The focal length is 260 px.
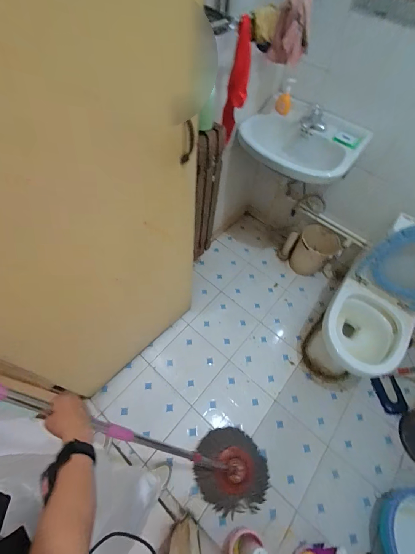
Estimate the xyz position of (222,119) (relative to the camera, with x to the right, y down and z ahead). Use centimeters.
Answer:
(5.5, -57.6, 94.6)

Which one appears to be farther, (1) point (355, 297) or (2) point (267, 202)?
(2) point (267, 202)

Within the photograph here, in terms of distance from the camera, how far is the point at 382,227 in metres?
1.353

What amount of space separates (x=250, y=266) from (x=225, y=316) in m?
0.405

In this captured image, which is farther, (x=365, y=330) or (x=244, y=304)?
(x=244, y=304)

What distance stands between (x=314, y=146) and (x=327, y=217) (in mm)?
449

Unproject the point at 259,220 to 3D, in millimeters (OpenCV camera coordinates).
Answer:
(351, -379, 1750)

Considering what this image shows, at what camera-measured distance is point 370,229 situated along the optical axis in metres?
1.386

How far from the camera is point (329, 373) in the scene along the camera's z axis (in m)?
1.367

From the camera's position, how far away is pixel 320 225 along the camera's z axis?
5.062 feet

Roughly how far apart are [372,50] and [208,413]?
165.0 cm

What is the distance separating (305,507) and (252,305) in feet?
3.118

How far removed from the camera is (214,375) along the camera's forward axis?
53.58 inches

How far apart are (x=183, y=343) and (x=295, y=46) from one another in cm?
135.5

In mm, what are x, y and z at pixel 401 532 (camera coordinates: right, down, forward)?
(801, 1057, 1073)

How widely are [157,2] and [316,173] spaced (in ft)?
2.616

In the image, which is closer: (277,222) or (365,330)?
(365,330)

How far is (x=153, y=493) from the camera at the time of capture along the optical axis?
3.334ft

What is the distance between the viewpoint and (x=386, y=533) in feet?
3.472

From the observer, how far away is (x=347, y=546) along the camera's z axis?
1.040m

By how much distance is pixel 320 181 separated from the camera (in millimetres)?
1072
